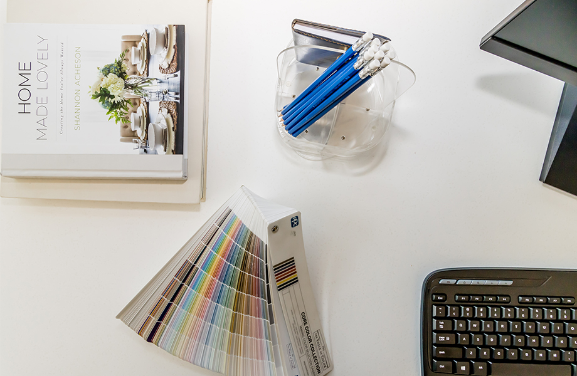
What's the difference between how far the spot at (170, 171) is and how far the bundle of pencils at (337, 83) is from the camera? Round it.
Looks like 8 centimeters.
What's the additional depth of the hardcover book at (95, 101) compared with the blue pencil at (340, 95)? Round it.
The hardcover book at (95, 101) sits 7 centimeters further back.
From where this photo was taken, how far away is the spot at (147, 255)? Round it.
I'd say 58 centimeters.
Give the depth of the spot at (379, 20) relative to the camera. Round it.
56 centimeters, roughly.
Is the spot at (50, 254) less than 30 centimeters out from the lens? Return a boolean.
false
